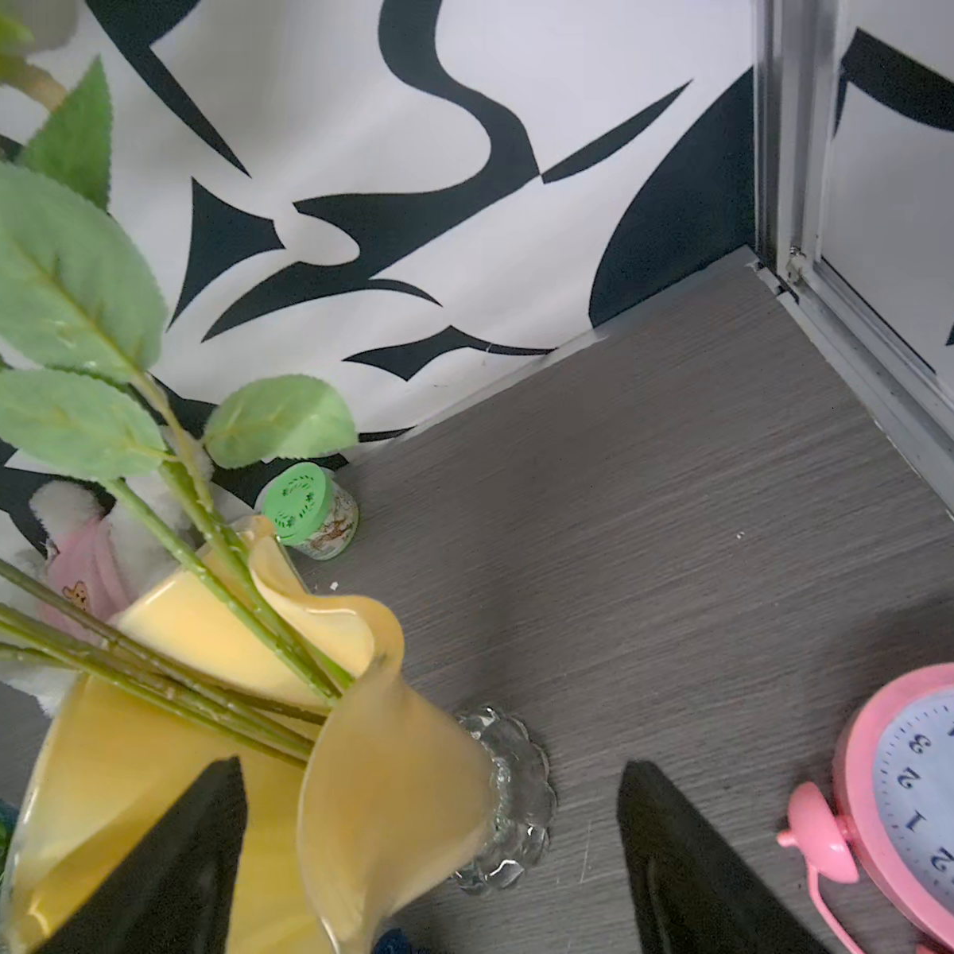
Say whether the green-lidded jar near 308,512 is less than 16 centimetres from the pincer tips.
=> No
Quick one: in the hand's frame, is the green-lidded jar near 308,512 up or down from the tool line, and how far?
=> Down by 12.9 centimetres
